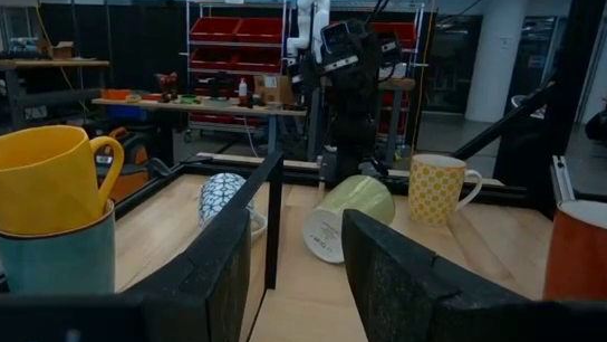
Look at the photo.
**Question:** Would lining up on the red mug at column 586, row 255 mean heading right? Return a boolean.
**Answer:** true

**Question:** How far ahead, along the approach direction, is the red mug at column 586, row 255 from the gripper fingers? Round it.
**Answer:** Estimated 21 cm.

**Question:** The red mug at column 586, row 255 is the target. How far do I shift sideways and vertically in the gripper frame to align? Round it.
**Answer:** Go 30 cm right and 15 cm down.

